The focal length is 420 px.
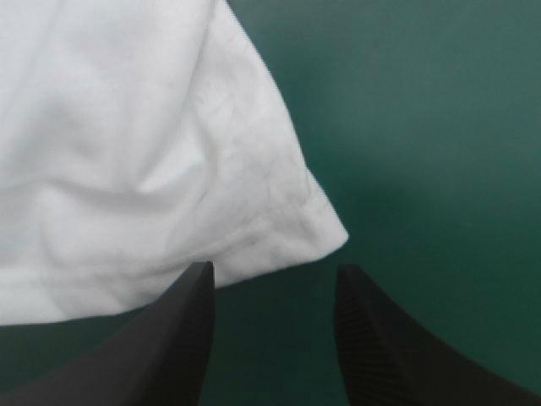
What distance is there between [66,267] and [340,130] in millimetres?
109

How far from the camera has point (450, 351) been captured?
0.077 meters

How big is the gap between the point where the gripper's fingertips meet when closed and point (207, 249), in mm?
38

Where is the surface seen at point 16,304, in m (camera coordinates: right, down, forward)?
(-0.094, 0.045, 0.156)

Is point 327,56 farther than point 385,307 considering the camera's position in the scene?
Yes

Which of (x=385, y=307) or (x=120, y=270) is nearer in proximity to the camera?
(x=385, y=307)

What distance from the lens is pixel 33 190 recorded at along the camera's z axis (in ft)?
0.471

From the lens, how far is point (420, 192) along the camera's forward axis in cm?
14.9

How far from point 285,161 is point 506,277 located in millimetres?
94

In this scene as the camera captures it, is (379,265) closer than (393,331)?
No

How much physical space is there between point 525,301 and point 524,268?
0.013 meters

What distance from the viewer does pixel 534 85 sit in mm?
141

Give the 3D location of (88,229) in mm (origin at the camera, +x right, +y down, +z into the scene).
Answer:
(-64, 16, 148)

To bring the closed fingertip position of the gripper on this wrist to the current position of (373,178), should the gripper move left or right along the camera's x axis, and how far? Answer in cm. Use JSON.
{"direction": "right", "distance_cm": 3.5}

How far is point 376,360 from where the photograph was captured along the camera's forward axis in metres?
0.082

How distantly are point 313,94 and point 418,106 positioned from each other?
3.6 centimetres

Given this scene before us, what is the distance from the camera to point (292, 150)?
14.2cm

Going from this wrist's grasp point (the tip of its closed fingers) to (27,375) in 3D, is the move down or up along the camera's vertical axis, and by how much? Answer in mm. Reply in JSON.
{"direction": "down", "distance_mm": 43}

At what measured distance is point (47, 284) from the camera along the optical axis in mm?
154

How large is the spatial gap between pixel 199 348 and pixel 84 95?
3.51 inches

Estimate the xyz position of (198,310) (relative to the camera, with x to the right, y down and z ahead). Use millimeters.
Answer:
(-17, 30, 99)

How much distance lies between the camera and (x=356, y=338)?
98mm

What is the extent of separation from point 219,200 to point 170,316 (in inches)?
2.46

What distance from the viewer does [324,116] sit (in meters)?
0.143

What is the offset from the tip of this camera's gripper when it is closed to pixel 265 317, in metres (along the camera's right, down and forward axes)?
(-0.003, 0.019, 0.039)
